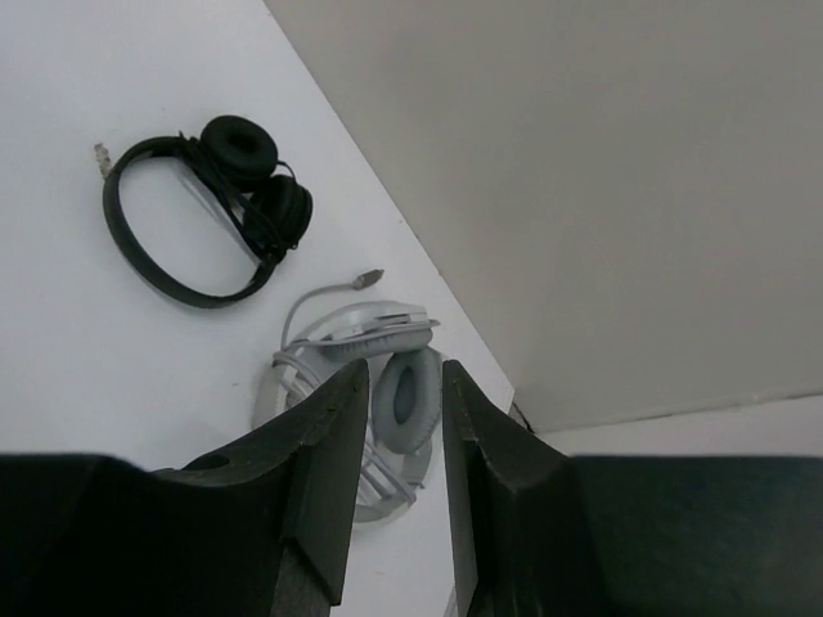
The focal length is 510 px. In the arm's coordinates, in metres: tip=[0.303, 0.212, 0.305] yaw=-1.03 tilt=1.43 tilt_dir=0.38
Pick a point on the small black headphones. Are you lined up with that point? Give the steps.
Small black headphones: at (235, 160)
Spot straight below the gripper: (71, 471)
Offset right in the image: about 0.035 m
Offset up in the image: about 0.259 m
Image right, in the arm's axes = (cos(yaw), sin(yaw)) = (cos(-1.03), sin(-1.03)) = (0.515, -0.857)
Image up, in the arm's axes = (-sin(yaw), cos(yaw)) = (0.857, 0.515)
Move = offset right * image right + offset up * image up = 0.035 * (0.515, -0.857) + 0.259 * (0.857, 0.515) = (0.240, 0.103) m
New position = tip + move = (0.303, 0.212) + (0.240, 0.103) = (0.543, 0.315) m
Distance to move = sqrt(0.240^2 + 0.103^2) = 0.261 m
Lined up (within 0.02 m)? 0.261 >= 0.02, so no
